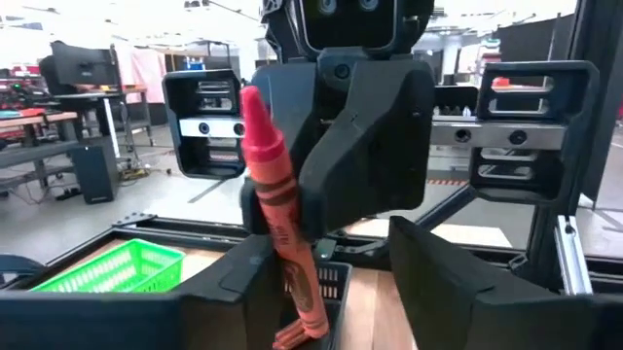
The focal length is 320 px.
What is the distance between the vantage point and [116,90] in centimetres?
393.2

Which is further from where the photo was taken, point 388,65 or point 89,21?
point 89,21

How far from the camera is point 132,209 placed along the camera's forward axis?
114.82 inches

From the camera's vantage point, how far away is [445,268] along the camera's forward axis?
0.228 ft

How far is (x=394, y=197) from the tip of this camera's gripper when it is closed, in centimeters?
3.2

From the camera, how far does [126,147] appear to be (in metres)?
4.390

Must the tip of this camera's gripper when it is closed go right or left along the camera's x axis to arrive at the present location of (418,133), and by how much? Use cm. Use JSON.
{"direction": "right", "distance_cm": 2.9}

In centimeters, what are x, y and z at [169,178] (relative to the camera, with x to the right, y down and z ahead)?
(-173.0, 0.9, 378.2)

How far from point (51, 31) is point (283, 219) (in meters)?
5.897

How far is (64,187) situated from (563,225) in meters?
4.244

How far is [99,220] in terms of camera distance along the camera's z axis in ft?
8.929

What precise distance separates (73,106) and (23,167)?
0.825 m

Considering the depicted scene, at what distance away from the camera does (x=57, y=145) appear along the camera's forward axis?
3.016 m

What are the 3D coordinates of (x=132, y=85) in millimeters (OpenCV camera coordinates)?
(-2638, -1354, 4566)

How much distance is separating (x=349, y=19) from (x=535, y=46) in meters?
4.274

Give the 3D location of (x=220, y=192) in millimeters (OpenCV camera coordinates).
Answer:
(-983, 151, 3328)

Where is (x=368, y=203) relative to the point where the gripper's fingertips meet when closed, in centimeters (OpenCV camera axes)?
(0.9, -1.0, 0.3)

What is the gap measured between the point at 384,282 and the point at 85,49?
4.479 metres

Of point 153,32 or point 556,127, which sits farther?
point 153,32

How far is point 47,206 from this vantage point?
3017 millimetres

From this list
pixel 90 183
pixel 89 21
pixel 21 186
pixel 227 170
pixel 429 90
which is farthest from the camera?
pixel 89 21

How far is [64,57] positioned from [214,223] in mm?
4047

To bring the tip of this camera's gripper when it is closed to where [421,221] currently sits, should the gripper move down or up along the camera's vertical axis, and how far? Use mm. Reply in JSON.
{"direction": "down", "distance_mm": 44}

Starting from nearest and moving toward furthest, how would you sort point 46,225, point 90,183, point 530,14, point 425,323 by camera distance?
point 425,323 → point 46,225 → point 90,183 → point 530,14

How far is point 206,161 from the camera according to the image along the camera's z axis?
0.180 meters

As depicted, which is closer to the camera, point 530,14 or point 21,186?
point 21,186

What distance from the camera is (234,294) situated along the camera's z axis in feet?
0.186
